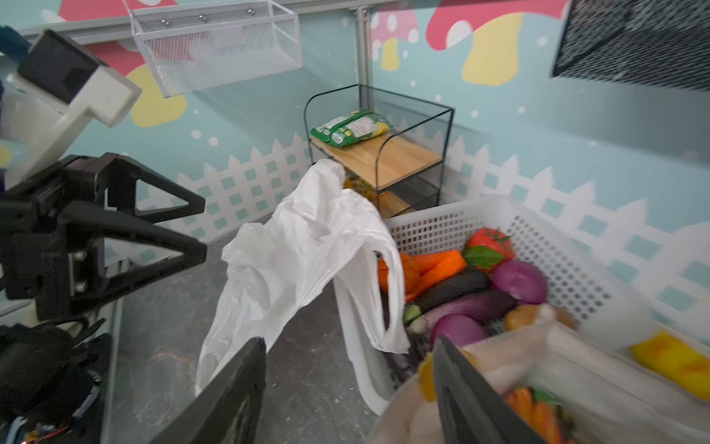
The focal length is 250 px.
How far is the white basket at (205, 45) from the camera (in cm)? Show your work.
Physical span ≈ 25.0 cm
Opposite edges: (141, 54), (300, 34)
Apparent span = √((300 − 141)² + (54 − 34)²) = 160 px
Depth = focal length × physical span ÷ apparent span = 250 × 25.0 ÷ 160 = 39.1 cm
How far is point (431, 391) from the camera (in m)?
0.163
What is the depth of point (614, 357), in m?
0.149
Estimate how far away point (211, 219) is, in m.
0.682
